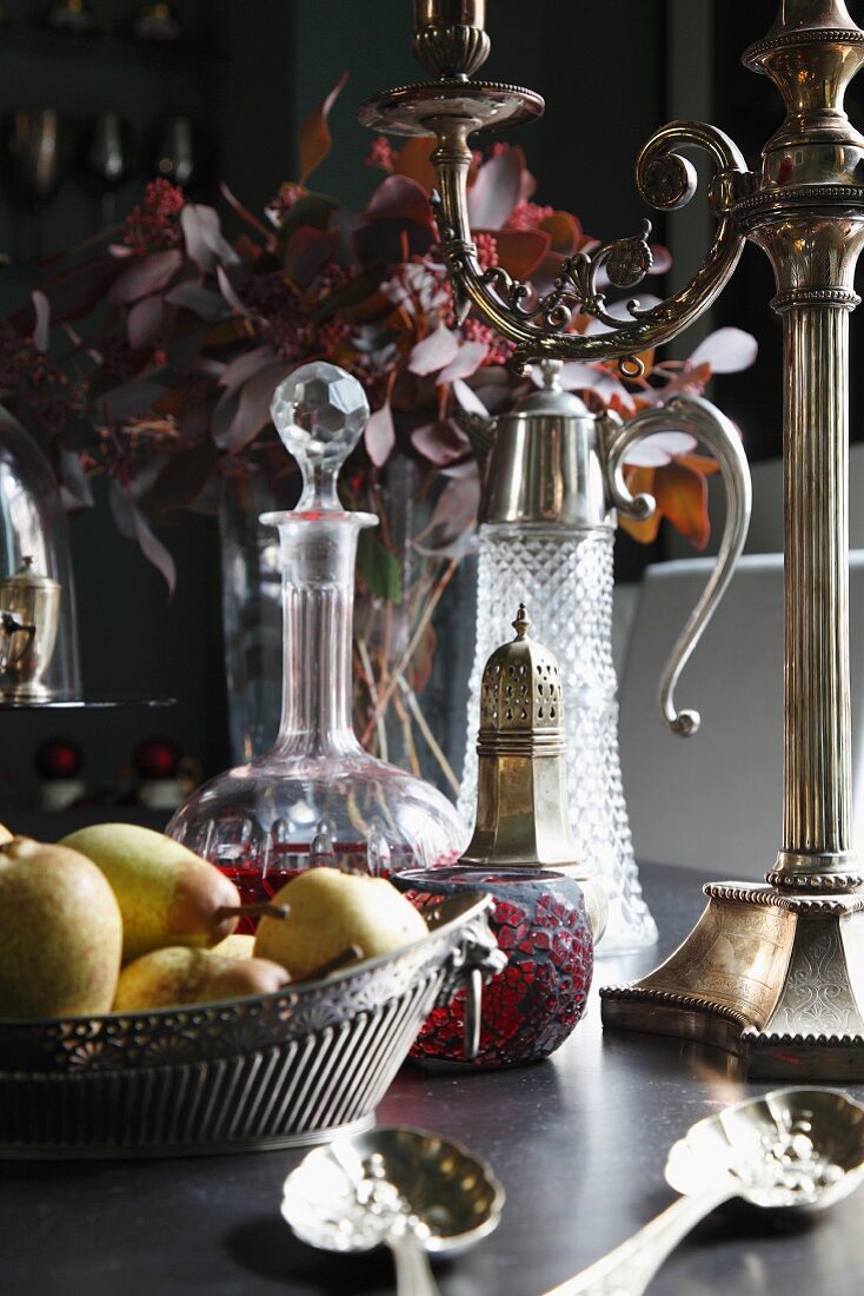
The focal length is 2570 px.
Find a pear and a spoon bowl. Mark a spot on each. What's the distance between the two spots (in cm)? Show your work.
Pear: pixel (159, 888), depth ≈ 89.0 cm
Spoon bowl: pixel (394, 1197), depth ≈ 79.3 cm
Gap in the image plane ≈ 12.0 cm
Depth gap = 89.0 - 79.3 = 9.7 cm
Straight-line distance = √(gap in the image plane² + depth gap²) = √(12.0² + 9.7²) = 15.4 cm
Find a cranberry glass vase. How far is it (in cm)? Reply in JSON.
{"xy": [529, 971], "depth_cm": 95.1}
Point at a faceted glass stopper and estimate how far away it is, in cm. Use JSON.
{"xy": [320, 427], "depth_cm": 116.2}
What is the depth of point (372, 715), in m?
1.43
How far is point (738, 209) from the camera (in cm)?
101.1
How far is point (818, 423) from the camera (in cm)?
100.2
